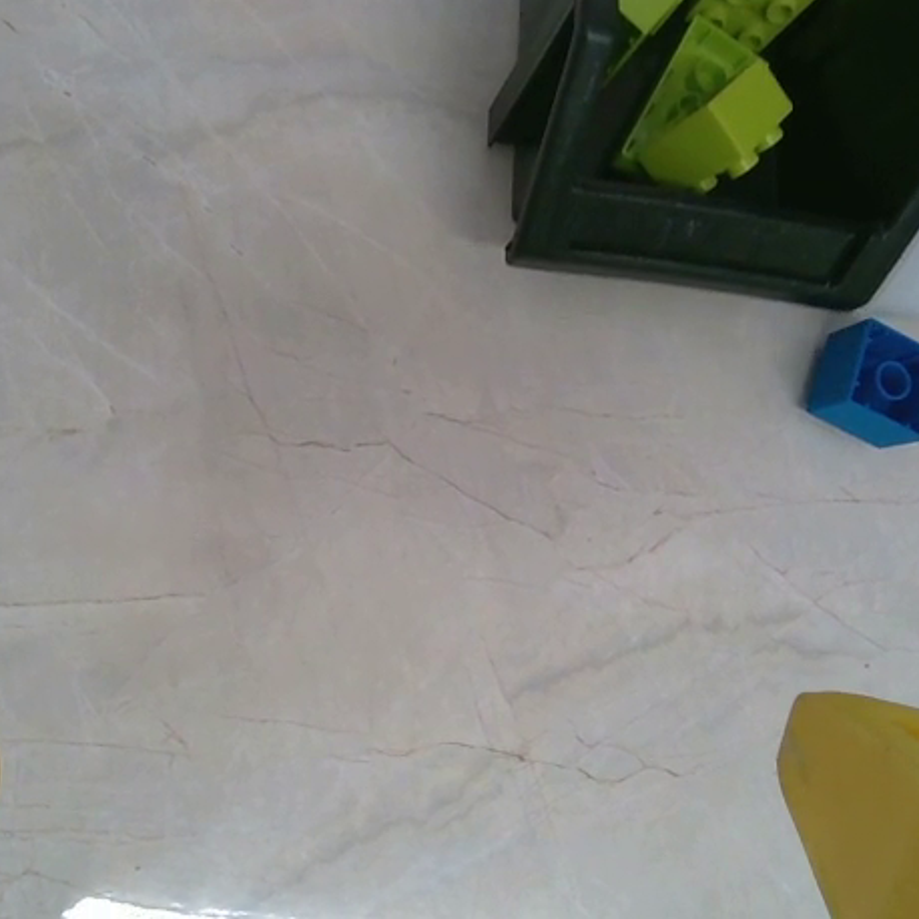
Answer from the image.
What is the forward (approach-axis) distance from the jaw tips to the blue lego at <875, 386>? Around 17 centimeters.
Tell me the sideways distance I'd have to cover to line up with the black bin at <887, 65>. Right 15 centimeters.
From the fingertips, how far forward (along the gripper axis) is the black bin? Around 19 centimeters.
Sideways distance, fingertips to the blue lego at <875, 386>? Right 16 centimeters.
